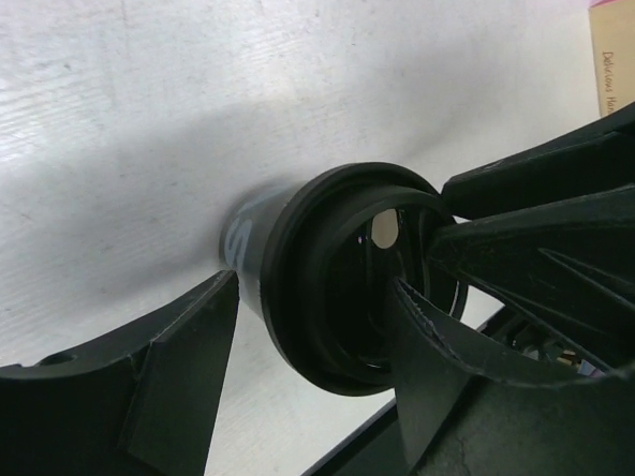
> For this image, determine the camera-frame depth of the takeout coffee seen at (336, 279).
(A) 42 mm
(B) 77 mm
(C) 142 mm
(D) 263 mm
(C) 142 mm
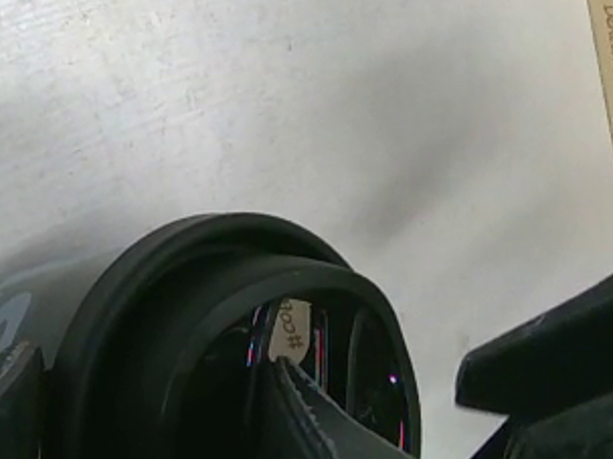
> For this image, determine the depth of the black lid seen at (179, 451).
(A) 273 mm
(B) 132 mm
(B) 132 mm
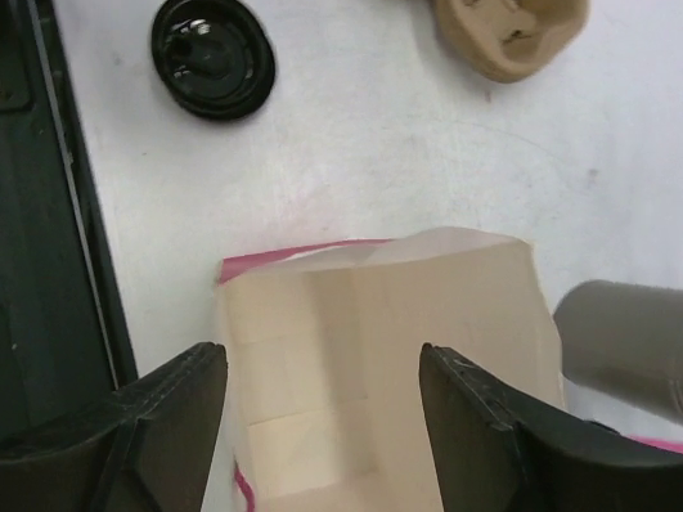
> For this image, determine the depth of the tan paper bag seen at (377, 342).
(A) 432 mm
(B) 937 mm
(A) 432 mm
